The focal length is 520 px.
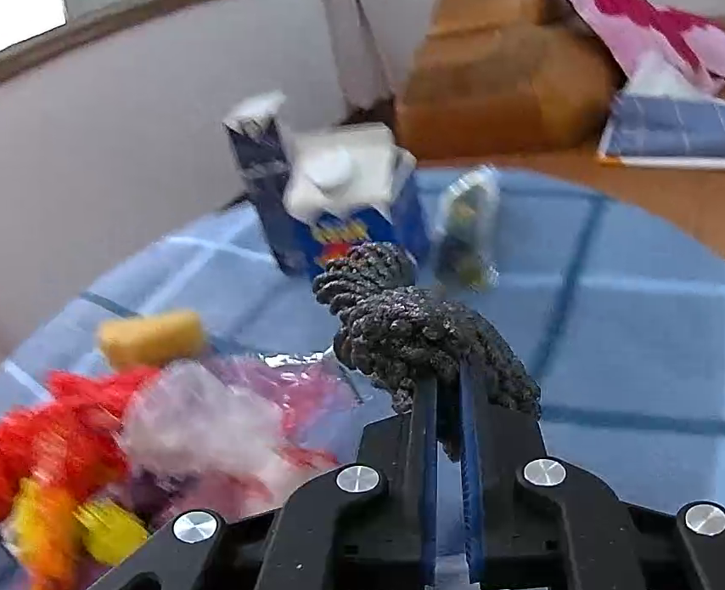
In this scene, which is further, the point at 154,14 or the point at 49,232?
the point at 154,14

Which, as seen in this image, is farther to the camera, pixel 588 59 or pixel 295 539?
pixel 588 59

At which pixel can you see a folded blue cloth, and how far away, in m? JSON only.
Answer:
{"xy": [702, 133], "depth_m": 0.821}

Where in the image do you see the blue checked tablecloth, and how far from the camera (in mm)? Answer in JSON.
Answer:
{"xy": [659, 331], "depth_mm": 256}

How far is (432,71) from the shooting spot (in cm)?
108.2

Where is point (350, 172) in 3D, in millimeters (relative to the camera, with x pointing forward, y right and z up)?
(321, -8, 76)

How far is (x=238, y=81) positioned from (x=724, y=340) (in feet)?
6.553

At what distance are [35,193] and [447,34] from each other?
1.217 metres

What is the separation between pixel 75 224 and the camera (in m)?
1.416

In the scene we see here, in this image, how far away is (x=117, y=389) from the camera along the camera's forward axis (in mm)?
305

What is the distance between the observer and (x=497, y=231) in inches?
15.13

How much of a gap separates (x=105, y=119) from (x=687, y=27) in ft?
6.036

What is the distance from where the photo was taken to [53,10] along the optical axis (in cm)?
123.3

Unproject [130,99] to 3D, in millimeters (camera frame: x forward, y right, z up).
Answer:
(1505, -777, 608)

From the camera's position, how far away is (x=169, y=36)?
1.573 meters

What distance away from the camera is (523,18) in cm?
108.3

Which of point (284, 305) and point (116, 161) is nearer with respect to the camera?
point (284, 305)

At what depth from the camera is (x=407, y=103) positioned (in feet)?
3.640

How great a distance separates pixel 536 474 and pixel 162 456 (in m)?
0.169
